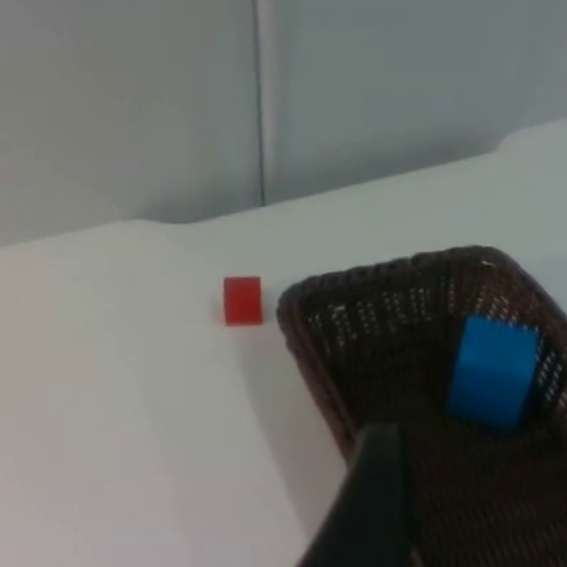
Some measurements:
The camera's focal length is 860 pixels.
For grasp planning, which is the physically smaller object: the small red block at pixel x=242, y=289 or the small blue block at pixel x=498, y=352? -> small red block
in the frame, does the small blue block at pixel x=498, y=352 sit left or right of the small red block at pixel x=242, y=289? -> right
